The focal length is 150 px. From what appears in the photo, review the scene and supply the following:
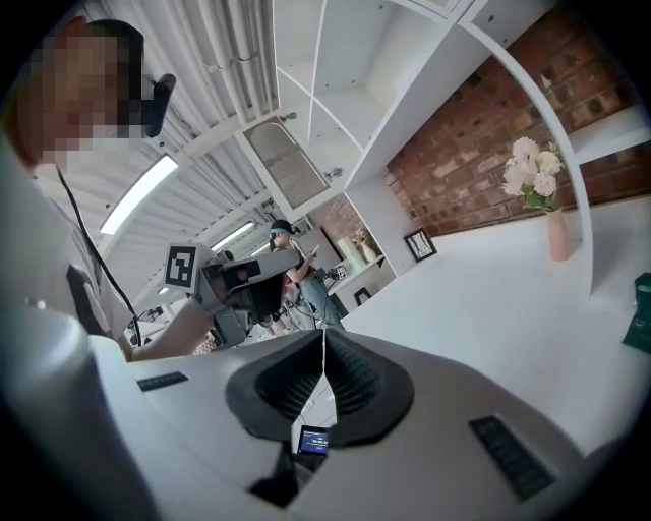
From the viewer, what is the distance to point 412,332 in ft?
1.28

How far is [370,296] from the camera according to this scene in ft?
4.13

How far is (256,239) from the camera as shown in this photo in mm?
4035

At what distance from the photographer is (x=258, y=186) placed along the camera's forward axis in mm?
2962

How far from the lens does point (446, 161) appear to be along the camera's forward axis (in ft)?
1.49

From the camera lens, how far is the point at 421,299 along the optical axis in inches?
18.92

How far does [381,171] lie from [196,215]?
3.19 metres

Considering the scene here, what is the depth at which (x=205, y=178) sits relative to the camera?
1.79 metres

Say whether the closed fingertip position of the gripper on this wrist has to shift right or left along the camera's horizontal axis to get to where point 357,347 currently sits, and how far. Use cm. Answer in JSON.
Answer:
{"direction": "right", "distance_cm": 2.4}

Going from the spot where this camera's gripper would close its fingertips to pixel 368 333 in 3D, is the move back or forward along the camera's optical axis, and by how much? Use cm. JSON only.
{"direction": "forward", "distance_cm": 40.3}

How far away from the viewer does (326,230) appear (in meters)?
2.79

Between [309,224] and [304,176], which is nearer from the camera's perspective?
[304,176]

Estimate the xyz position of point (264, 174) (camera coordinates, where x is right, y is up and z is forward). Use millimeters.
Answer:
(-295, 388, 661)

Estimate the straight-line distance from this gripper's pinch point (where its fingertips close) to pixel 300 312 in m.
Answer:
1.37

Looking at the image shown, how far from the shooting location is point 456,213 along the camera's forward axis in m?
0.55

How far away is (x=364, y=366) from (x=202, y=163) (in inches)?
98.04

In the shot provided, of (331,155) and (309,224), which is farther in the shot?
(309,224)

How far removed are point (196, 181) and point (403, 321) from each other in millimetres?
2787

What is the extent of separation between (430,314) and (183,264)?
1.881 ft

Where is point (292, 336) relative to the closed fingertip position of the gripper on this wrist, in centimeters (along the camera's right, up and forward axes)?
(-1.5, 0.0, -1.4)

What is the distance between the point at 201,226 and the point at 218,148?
6.458ft

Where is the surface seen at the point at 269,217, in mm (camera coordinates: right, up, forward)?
(-1542, 1023, 3927)

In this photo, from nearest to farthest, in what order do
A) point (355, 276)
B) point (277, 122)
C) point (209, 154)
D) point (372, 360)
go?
point (372, 360) → point (277, 122) → point (355, 276) → point (209, 154)

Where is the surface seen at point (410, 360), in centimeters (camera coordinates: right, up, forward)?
(4.2, -5.3, 6.3)

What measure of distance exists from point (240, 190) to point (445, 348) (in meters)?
3.45

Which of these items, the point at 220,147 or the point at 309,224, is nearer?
the point at 220,147

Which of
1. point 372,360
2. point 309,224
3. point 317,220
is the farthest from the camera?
point 309,224
